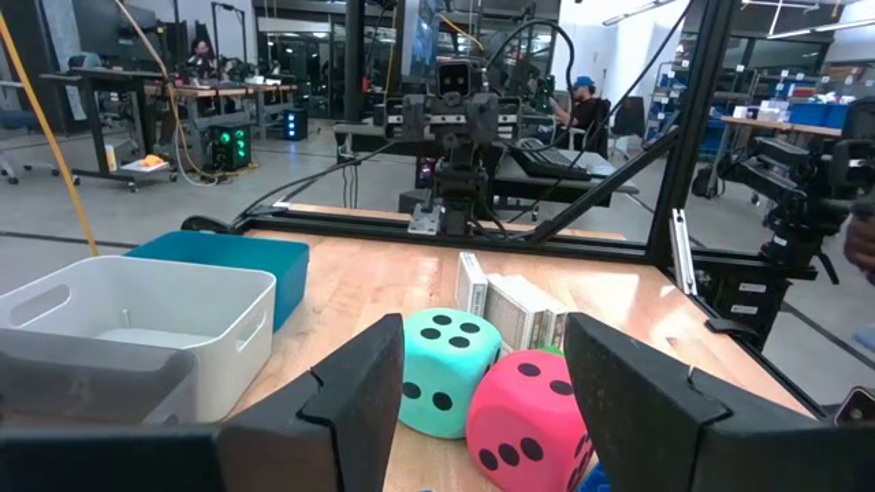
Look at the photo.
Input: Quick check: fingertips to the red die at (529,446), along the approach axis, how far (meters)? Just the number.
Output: 0.134
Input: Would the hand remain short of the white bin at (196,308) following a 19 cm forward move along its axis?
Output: yes
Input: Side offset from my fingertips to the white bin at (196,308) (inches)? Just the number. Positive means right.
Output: -10.4
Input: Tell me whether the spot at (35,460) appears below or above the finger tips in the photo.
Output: below
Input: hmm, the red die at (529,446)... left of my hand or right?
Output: right
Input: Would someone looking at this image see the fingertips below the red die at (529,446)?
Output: no
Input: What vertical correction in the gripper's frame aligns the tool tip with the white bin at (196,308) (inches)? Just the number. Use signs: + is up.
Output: -6.1
